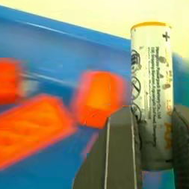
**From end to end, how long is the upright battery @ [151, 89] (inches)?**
About 1.9 in

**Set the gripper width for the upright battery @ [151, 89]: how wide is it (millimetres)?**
About 13 mm

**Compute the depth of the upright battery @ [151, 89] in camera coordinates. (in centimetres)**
About 9.2 cm

